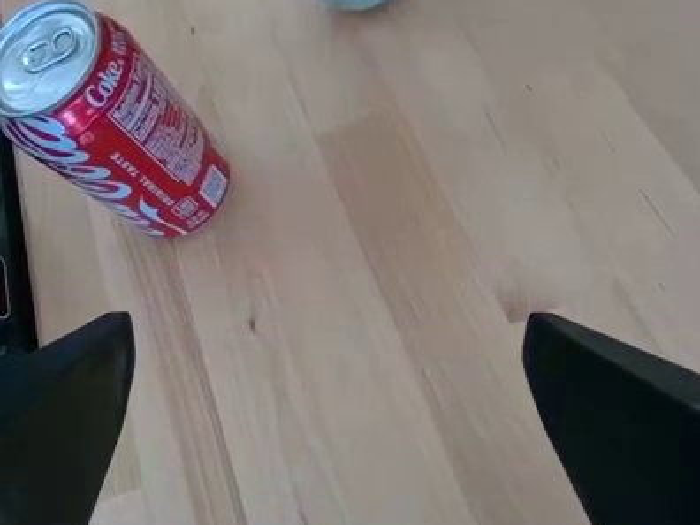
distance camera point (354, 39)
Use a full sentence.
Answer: The camera is separated from point (354, 39) by 32.7 cm.
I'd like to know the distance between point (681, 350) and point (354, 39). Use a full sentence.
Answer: Point (681, 350) and point (354, 39) sit about 22.2 cm from each other.
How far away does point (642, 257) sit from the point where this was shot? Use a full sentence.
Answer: By my estimate, point (642, 257) is 25.9 cm from the camera.
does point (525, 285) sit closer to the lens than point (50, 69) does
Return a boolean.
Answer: False
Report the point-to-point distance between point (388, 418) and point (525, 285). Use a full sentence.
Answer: As the crow flies, point (388, 418) to point (525, 285) is 8.4 cm.
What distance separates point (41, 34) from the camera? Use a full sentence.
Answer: The distance between the lens and point (41, 34) is 21.2 cm.
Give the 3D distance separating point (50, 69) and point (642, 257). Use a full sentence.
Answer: From point (50, 69) to point (642, 257) it is 25.2 cm.
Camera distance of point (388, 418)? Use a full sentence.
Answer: Point (388, 418) sits 25.9 cm from the camera.
